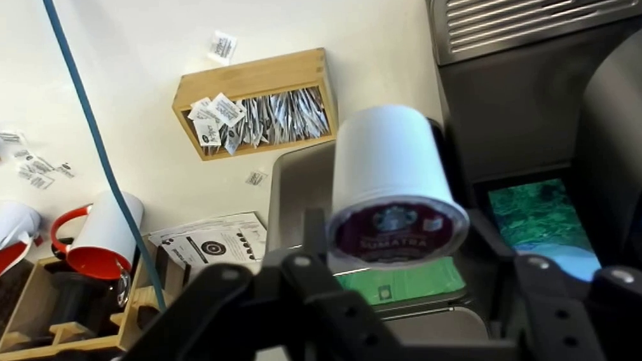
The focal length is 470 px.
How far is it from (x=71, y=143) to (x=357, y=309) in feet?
2.15

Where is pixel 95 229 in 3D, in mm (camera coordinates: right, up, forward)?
(-326, -71, 661)

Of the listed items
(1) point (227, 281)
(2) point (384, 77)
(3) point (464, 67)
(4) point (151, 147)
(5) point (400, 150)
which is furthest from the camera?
(4) point (151, 147)

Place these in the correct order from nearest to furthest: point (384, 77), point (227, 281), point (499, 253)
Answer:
point (227, 281) < point (499, 253) < point (384, 77)

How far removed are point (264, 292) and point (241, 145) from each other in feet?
1.49

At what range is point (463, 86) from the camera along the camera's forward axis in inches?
18.95

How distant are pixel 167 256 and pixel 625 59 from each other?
73.1 cm

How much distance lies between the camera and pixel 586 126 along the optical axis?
338mm

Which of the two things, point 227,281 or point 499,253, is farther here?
point 499,253

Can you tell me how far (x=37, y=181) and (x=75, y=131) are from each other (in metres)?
0.14

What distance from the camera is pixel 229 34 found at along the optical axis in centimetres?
52.5

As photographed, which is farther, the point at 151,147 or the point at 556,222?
the point at 151,147

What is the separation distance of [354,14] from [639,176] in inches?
12.97

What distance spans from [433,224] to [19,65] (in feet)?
1.90

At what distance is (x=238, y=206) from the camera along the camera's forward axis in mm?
751

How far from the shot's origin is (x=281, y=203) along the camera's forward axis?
605mm

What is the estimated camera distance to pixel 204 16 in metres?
0.51

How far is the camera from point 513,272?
12.4cm

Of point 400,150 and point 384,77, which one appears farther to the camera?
point 384,77

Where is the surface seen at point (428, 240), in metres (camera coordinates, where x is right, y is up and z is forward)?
(0.036, -0.020, 0.159)

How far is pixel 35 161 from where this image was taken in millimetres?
666

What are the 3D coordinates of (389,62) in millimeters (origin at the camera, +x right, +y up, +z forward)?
(81, 139, 556)

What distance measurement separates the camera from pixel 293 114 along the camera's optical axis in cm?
52.1
